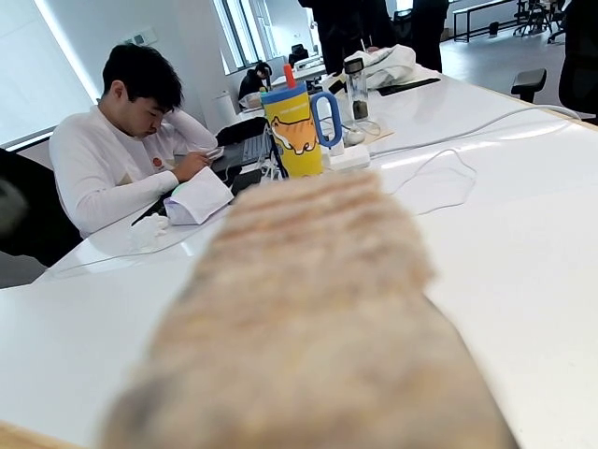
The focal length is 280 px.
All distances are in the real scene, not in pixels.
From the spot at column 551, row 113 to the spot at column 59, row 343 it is 38.8 inches.
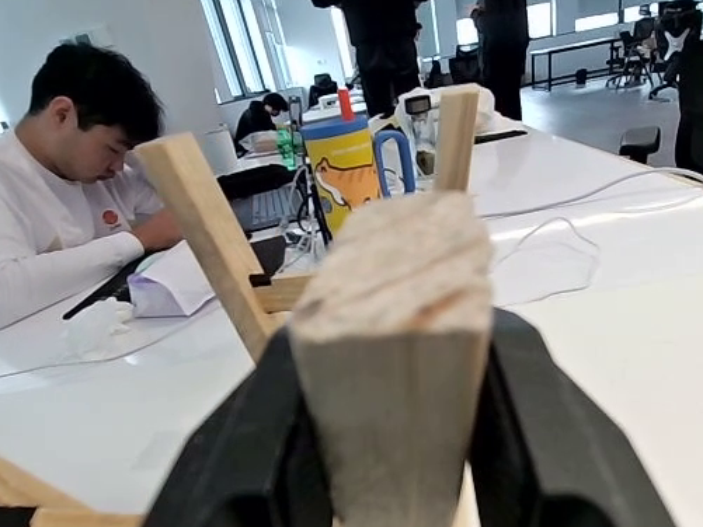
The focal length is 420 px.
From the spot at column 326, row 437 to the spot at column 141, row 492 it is 13.4 inches.
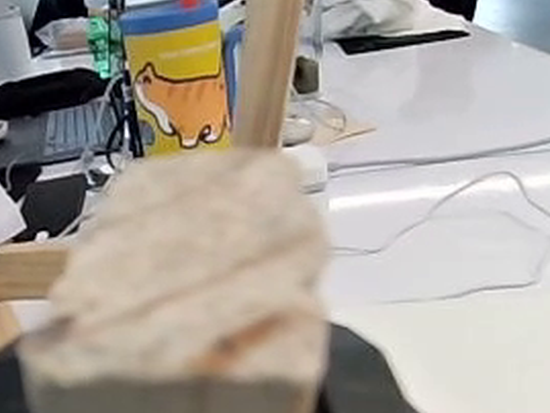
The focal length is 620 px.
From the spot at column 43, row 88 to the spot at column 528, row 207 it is 37.5 inches.
